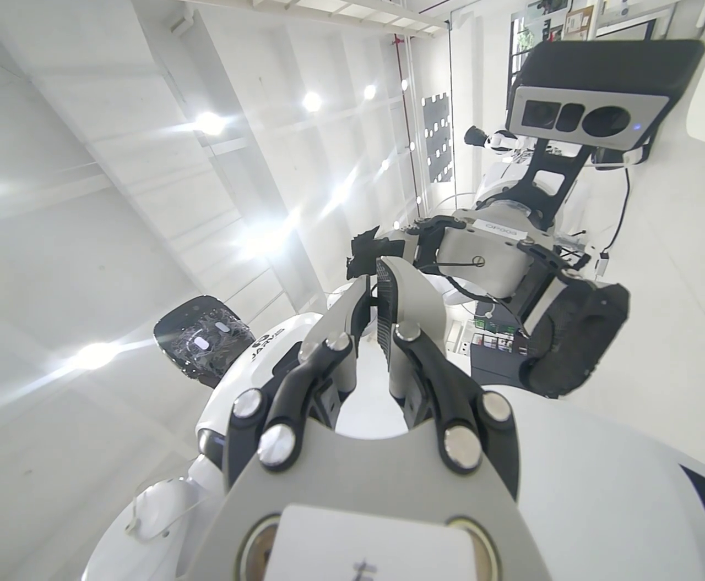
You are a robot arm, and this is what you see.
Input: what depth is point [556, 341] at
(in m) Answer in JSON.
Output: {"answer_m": 0.141}
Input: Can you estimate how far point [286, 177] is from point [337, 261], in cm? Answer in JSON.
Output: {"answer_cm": 193.7}
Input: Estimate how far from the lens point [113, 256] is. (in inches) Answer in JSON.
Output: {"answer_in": 86.6}
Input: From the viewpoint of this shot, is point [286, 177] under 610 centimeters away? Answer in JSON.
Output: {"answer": true}
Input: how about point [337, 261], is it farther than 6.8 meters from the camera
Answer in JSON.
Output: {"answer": false}
